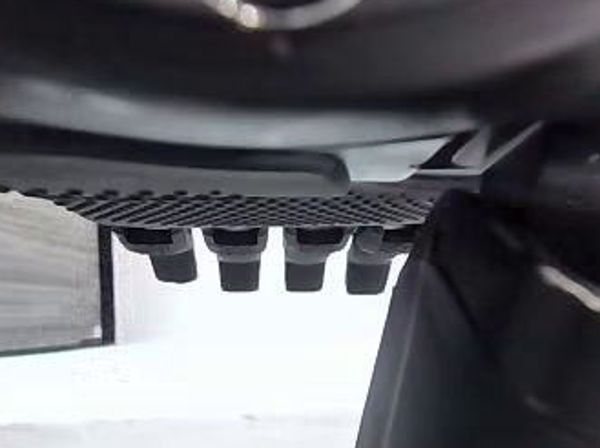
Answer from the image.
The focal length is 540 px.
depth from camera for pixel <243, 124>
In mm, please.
54 millimeters
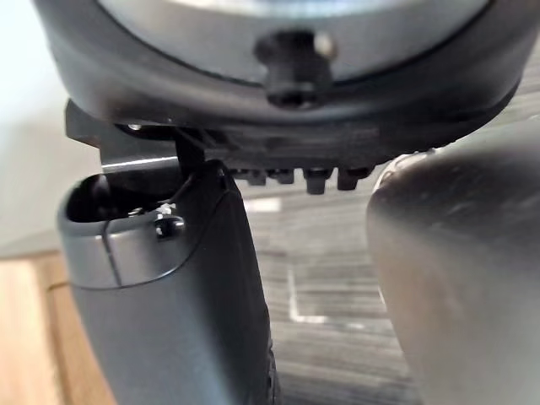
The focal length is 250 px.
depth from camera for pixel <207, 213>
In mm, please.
59 millimeters
